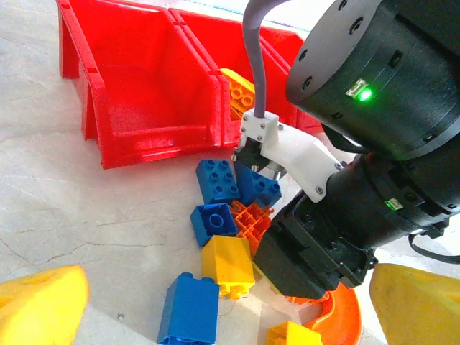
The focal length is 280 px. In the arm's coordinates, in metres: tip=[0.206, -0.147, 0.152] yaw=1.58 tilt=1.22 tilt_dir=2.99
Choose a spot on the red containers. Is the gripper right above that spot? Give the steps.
Red containers: at (144, 93)
Spot straight below the gripper: below the picture
Gap right in the picture ≈ -0.053 m
Gap up in the picture ≈ 0.264 m
Picture right, in the arm's axes = (cos(yaw), sin(yaw)) = (cos(1.58), sin(1.58)) = (-0.009, 1.000)
Picture up, in the arm's axes = (-sin(yaw), cos(yaw)) = (-1.000, -0.009)
Move = gap right * picture right + gap up * picture up = -0.053 * (-0.009, 1.000) + 0.264 * (-1.000, -0.009) = (-0.264, -0.055) m
Goal = tip + move = (0.206, -0.147) + (-0.264, -0.055) = (-0.058, -0.202) m
Distance to move = sqrt((-0.264)^2 + (-0.055)^2) = 0.270 m
Lined up (within 0.02 m)? 0.270 >= 0.02, so no
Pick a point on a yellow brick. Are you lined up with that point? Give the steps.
Yellow brick: at (228, 264)
Spot straight below the gripper: below the picture
Gap right in the picture ≈ 0.048 m
Gap up in the picture ≈ 0.058 m
Picture right, in the arm's axes = (cos(yaw), sin(yaw)) = (cos(1.58), sin(1.58)) = (-0.009, 1.000)
Picture up, in the arm's axes = (-sin(yaw), cos(yaw)) = (-1.000, -0.009)
Move = gap right * picture right + gap up * picture up = 0.048 * (-0.009, 1.000) + 0.058 * (-1.000, -0.009) = (-0.058, 0.047) m
Goal = tip + move = (0.206, -0.147) + (-0.058, 0.047) = (0.148, -0.100) m
Distance to move = sqrt((-0.058)^2 + 0.047^2) = 0.075 m
Lined up (within 0.02 m)? 0.075 >= 0.02, so no
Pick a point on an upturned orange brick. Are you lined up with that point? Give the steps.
Upturned orange brick: at (251, 219)
Spot straight below the gripper: below the picture
Gap right in the picture ≈ 0.076 m
Gap up in the picture ≈ 0.110 m
Picture right, in the arm's axes = (cos(yaw), sin(yaw)) = (cos(1.58), sin(1.58)) = (-0.009, 1.000)
Picture up, in the arm's axes = (-sin(yaw), cos(yaw)) = (-1.000, -0.009)
Move = gap right * picture right + gap up * picture up = 0.076 * (-0.009, 1.000) + 0.110 * (-1.000, -0.009) = (-0.111, 0.075) m
Goal = tip + move = (0.206, -0.147) + (-0.111, 0.075) = (0.095, -0.072) m
Distance to move = sqrt((-0.111)^2 + 0.075^2) = 0.134 m
Lined up (within 0.02 m)? 0.134 >= 0.02, so no
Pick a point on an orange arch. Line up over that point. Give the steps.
Orange arch: at (343, 322)
Spot straight below the gripper: below the picture
Gap right in the picture ≈ 0.167 m
Gap up in the picture ≈ 0.032 m
Picture right, in the arm's axes = (cos(yaw), sin(yaw)) = (cos(1.58), sin(1.58)) = (-0.009, 1.000)
Picture up, in the arm's axes = (-sin(yaw), cos(yaw)) = (-1.000, -0.009)
Move = gap right * picture right + gap up * picture up = 0.167 * (-0.009, 1.000) + 0.032 * (-1.000, -0.009) = (-0.034, 0.167) m
Goal = tip + move = (0.206, -0.147) + (-0.034, 0.167) = (0.172, 0.020) m
Distance to move = sqrt((-0.034)^2 + 0.167^2) = 0.170 m
Lined up to begin with (within 0.02 m)? 0.170 >= 0.02, so no
